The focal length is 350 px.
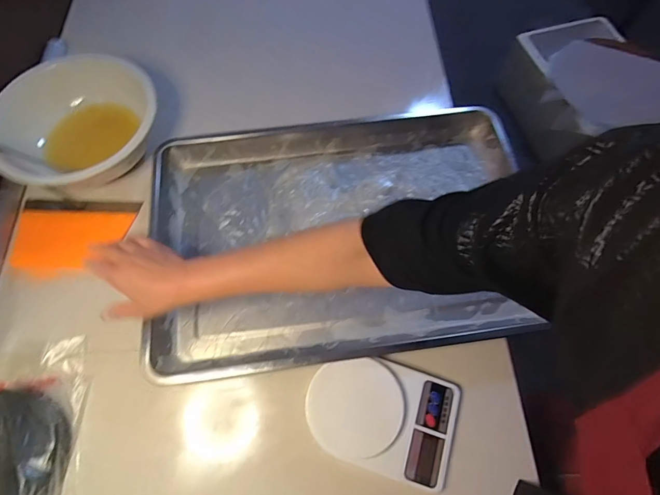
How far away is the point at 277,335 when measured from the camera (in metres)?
0.530

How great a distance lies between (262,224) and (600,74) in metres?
1.764

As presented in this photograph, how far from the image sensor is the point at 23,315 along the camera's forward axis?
1.721ft

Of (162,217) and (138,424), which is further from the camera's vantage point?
(162,217)

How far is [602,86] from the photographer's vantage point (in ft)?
4.978

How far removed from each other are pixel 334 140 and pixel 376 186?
0.121 metres

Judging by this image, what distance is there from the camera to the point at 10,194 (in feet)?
2.034

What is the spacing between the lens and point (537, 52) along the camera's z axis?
161.0 centimetres

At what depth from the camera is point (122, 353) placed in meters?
0.522

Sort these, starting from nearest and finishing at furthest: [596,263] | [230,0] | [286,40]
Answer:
[596,263]
[230,0]
[286,40]

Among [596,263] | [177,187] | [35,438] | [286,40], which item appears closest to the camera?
[596,263]

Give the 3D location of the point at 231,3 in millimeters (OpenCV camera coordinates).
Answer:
(-236, -585, 850)

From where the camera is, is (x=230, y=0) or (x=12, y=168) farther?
(x=230, y=0)

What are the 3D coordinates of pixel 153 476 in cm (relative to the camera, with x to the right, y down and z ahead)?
(-23.5, 30.4, 47.1)

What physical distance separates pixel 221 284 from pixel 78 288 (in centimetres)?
29.4

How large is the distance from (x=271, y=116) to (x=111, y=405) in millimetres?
904

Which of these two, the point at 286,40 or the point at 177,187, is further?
the point at 286,40

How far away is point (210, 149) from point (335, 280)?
0.379 m

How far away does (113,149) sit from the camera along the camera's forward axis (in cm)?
67.0

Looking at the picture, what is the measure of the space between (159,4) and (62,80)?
0.361 m

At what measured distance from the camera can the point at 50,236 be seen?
22.59 inches

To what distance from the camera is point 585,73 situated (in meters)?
1.570

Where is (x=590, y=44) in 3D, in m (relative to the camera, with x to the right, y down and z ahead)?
(1.215, -0.946, 1.650)
